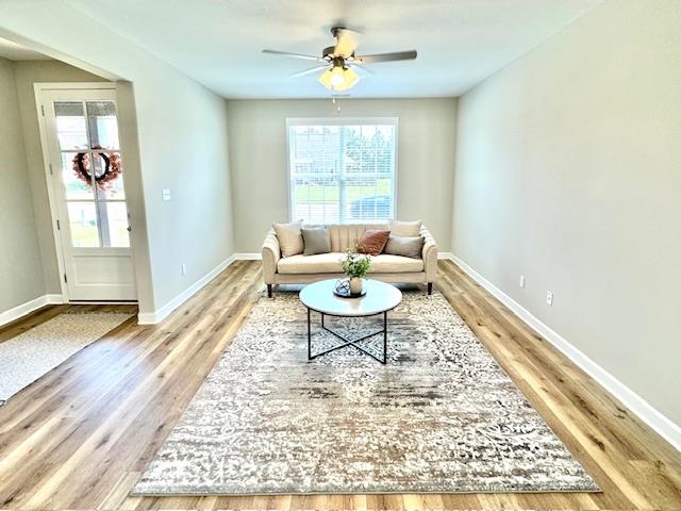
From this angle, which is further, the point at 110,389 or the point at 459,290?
the point at 459,290

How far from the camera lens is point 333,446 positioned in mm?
2059

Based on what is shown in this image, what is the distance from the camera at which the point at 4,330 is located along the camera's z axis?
146 inches

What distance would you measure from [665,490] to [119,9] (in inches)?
170

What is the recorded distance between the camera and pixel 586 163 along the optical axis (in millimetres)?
2871

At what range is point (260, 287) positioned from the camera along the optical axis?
5.02 m

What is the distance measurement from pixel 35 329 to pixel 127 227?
51.0 inches

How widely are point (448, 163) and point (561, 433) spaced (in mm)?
4978

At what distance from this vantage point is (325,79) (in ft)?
10.9

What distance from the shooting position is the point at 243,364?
2979 mm

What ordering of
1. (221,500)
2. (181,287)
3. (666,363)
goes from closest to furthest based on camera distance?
(221,500), (666,363), (181,287)

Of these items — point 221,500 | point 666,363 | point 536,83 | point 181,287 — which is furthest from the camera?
point 181,287

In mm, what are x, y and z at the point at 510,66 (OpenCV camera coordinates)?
(1851, -2059, 4188)

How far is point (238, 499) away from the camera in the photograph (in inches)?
69.1

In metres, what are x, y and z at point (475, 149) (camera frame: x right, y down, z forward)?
(1.90, -1.49, 5.41)

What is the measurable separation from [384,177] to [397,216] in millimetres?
698

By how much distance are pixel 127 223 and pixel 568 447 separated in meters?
4.38

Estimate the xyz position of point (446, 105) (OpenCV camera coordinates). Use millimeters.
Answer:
(1721, -2430, 6242)

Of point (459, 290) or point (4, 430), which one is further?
point (459, 290)

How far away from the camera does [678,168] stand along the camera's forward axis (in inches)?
81.7

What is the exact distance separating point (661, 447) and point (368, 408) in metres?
1.58

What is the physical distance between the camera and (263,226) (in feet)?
21.7
